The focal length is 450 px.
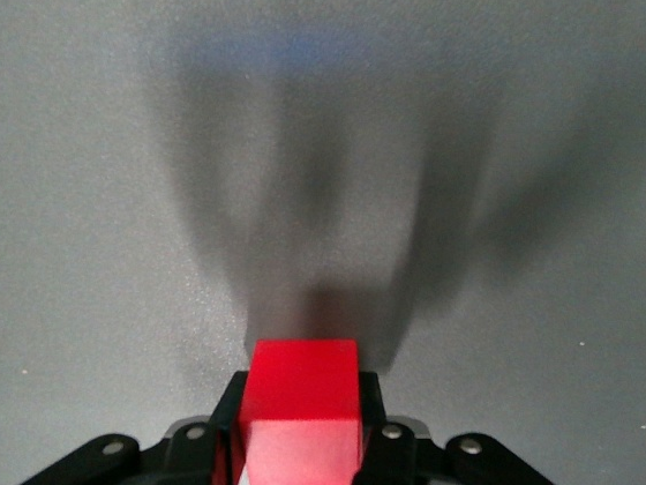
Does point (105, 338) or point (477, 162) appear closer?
point (477, 162)

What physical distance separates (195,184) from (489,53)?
0.09 m

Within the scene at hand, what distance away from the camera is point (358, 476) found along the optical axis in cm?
9.2

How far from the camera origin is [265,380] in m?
0.14

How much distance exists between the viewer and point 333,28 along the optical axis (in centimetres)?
11.4

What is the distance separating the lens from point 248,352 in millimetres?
166

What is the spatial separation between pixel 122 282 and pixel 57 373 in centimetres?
5.6

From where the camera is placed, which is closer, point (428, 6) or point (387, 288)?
point (428, 6)

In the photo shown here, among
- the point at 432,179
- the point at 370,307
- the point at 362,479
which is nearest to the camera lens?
the point at 362,479

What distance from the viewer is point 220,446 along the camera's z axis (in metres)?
0.12

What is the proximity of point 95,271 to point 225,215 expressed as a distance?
5.2 centimetres

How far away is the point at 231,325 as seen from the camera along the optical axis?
0.16m

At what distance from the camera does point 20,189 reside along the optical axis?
0.451ft

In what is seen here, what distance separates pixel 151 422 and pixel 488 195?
0.16m

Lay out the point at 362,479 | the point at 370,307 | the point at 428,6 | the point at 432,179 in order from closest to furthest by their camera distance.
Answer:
the point at 362,479
the point at 428,6
the point at 432,179
the point at 370,307

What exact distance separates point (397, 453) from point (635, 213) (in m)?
0.10

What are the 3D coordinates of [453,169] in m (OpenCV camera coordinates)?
(0.038, -0.021, 0.130)

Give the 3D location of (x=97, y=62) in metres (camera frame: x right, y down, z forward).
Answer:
(-0.060, -0.048, 0.119)

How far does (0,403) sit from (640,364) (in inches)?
9.98

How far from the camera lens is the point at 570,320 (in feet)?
0.51

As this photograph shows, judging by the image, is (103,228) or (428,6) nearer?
(428,6)

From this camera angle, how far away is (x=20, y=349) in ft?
0.55

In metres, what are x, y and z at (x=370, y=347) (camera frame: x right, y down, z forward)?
(0.017, 0.038, 0.163)
